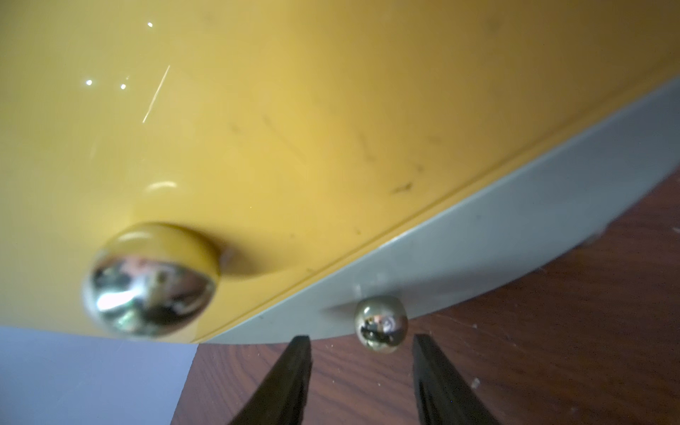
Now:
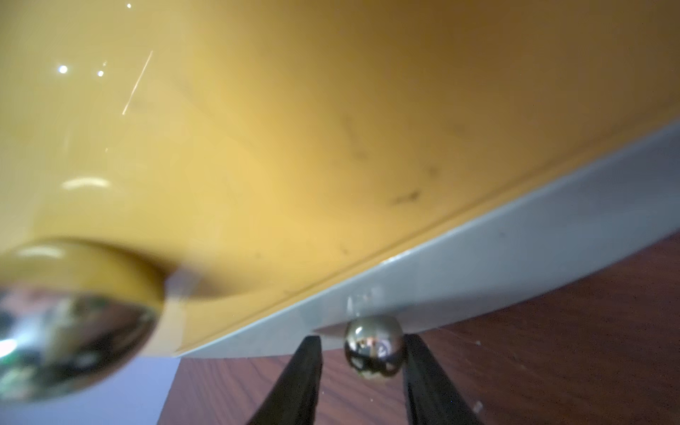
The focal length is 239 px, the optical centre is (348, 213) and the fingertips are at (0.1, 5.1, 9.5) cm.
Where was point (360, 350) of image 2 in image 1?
[369, 326]
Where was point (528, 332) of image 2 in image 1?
[517, 313]
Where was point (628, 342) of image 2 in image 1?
[604, 317]
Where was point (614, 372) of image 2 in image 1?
[592, 343]
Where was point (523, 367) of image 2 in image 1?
[514, 345]
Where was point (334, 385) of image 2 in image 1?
[343, 373]
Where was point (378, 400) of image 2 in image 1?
[385, 384]
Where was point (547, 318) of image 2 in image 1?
[534, 300]
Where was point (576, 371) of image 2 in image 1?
[559, 345]
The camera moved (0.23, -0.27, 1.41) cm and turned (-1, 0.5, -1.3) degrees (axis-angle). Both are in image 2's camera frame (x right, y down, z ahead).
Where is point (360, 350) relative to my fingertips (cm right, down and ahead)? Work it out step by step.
Match in image 1: (369, 326)
Lens distortion: small
Corrected for the turn = (369, 326) rotated by (1, -0.5, 1.3) degrees = (364, 321)
Shift in y = 321 - 350 = -29 px
Pixels from centre = 321 - 213 = 108 px
Depth = (focal length * move down - pixels from centre * move ahead) / shift = (239 * (-0.27) - 108 * 1.41) / (-29) = (-64.53 - 152.28) / (-29) = -216.81 / (-29) = 7.5 cm
Right of the camera ~ 0.4 cm
Down from the camera ~ 4.0 cm
From the fingertips = (right, down, depth) - fingertips = (0.4, 4.0, 7.5) - (0.1, 5.1, 9.5) = (0.3, -1.1, -2.0) cm
Between the fingers? no
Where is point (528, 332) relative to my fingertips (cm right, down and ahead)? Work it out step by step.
Match in image 1: (517, 313)
Lens distortion: small
Corrected for the turn = (517, 313) rotated by (1, -0.5, 1.3) degrees = (510, 311)
Shift in y = 311 - 332 = -21 px
Pixels from centre = 311 - 213 = 98 px
Depth = (focal length * move down - pixels from centre * move ahead) / shift = (239 * (-0.27) - 98 * 1.41) / (-21) = (-64.53 - 138.18) / (-21) = -202.71 / (-21) = 9.7 cm
Right of the camera ~ 7.4 cm
Down from the camera ~ 4.5 cm
From the fingertips = (right, down, depth) - fingertips = (7.4, 4.5, 9.7) - (0.1, 5.1, 9.5) = (7.3, -0.6, 0.2) cm
Between the fingers? no
